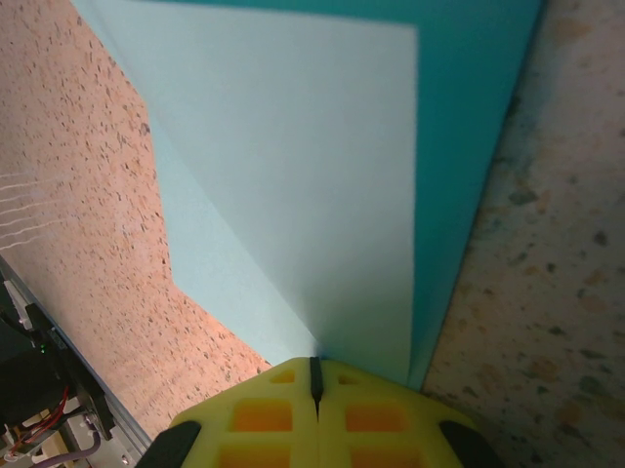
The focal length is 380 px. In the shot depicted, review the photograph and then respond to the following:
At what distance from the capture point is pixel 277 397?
70 mm

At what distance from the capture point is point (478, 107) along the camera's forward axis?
4.9 centimetres

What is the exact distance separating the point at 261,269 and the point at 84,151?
108 mm

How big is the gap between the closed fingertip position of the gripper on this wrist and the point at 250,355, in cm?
3.3

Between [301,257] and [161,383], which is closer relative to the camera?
[301,257]

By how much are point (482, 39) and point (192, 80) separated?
0.065m

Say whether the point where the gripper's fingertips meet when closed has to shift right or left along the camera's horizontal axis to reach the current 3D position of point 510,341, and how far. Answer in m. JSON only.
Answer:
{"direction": "right", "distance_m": 0.028}

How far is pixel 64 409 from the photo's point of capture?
40.7 cm

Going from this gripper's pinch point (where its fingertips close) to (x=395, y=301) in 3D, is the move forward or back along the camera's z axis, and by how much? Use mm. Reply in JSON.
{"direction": "back", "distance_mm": 23}

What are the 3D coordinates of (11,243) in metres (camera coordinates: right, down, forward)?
(-0.330, 0.006, 0.412)

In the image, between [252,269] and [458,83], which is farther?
[252,269]

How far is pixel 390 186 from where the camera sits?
62mm

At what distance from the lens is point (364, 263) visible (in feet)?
0.234

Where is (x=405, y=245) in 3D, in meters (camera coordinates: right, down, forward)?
(0.015, 0.001, 0.064)

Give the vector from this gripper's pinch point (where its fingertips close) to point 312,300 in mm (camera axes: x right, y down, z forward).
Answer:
(-2, -20, -7)

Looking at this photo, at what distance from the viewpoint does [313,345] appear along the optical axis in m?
0.092

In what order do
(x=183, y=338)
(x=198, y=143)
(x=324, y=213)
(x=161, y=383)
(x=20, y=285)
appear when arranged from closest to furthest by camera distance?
(x=324, y=213)
(x=198, y=143)
(x=183, y=338)
(x=161, y=383)
(x=20, y=285)

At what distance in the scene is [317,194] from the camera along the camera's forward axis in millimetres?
73

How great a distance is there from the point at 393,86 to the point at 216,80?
1.70 inches

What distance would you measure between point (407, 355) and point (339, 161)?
39 millimetres

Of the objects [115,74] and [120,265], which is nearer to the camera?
[115,74]

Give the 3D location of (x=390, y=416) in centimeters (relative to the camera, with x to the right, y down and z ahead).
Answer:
(1.4, 3.3, 7.0)

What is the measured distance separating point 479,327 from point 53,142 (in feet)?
0.654

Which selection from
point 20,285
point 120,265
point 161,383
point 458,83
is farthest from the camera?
point 20,285

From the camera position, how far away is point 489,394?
0.063 meters

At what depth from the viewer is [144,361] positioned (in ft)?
0.678
